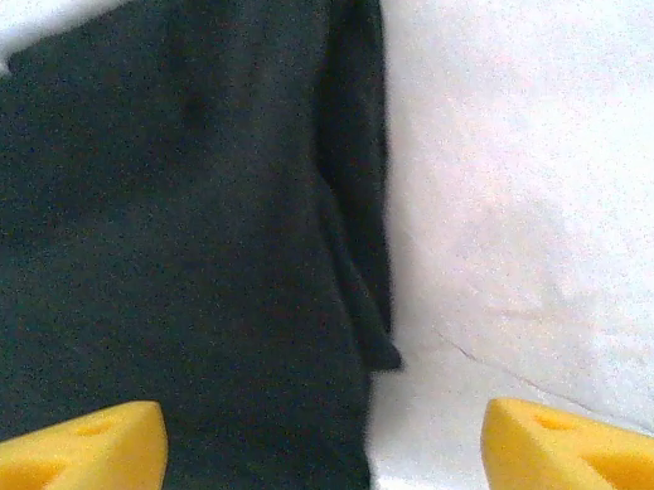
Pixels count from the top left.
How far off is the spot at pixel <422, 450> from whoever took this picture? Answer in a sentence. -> The spot at pixel <422, 450> sits 16.7 centimeters from the camera.
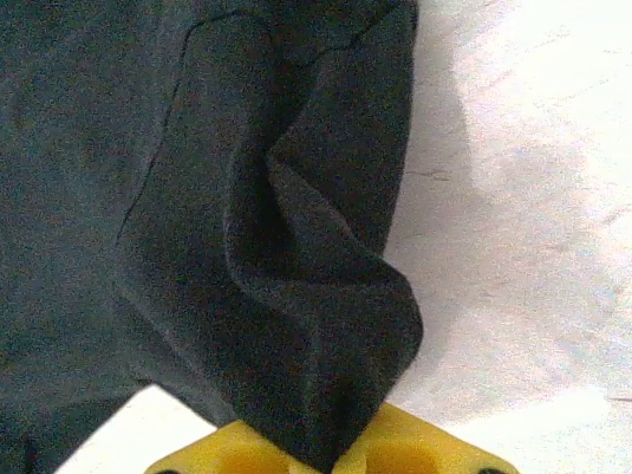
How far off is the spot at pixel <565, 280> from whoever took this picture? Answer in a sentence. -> The spot at pixel <565, 280> sits 17.1 centimeters from the camera.
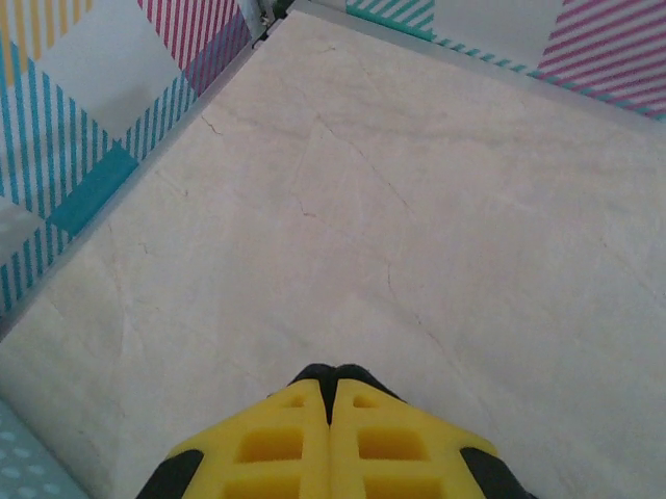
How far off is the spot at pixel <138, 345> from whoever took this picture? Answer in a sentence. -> The spot at pixel <138, 345> sits 26.0 centimeters from the camera.
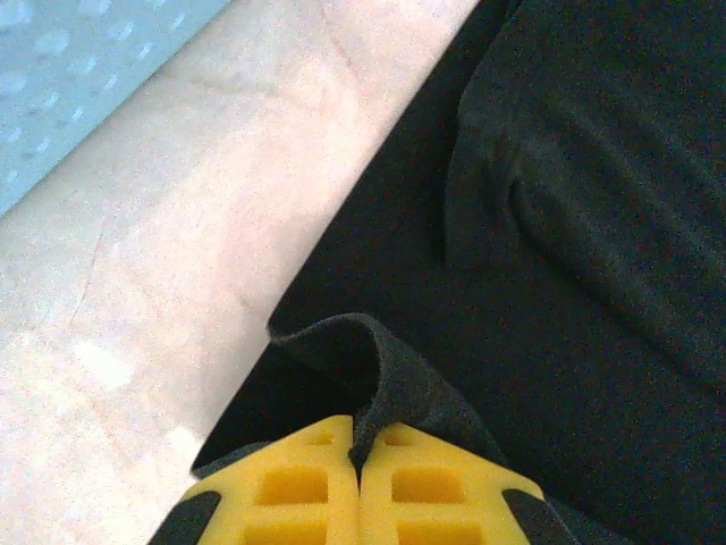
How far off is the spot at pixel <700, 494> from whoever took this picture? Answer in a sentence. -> The spot at pixel <700, 494> sits 19.3 centimeters from the camera.
